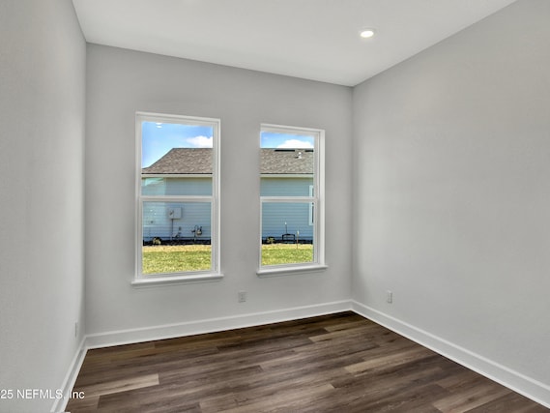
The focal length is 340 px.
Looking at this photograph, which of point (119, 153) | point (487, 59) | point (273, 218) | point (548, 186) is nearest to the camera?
point (548, 186)

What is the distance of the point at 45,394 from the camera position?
6.10 ft

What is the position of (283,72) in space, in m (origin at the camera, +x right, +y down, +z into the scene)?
(0.10, -1.49, 3.79)

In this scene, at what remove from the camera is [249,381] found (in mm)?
2571

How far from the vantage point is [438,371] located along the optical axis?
8.80 ft

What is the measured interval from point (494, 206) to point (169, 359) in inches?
115

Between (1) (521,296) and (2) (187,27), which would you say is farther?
(2) (187,27)

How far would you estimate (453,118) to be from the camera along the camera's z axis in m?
2.90

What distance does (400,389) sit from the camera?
2.44 metres

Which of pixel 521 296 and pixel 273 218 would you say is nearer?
pixel 521 296

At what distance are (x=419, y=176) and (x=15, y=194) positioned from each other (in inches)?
122

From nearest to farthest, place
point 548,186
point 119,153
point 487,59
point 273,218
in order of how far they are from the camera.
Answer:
point 548,186 < point 487,59 < point 119,153 < point 273,218

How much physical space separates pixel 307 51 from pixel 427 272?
7.86 ft

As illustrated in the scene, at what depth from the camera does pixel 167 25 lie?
2.85m

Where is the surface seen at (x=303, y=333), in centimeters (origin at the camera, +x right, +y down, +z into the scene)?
(29, 130, 351)

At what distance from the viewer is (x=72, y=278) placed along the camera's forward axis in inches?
101

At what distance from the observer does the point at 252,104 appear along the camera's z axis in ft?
12.3

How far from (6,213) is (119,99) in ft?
7.22

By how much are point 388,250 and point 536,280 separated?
1507 mm

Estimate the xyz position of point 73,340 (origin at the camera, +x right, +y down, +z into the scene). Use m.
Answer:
(-1.52, 1.02, 2.65)

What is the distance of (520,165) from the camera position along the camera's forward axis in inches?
94.0

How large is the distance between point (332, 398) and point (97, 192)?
262cm

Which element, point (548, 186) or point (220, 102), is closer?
point (548, 186)
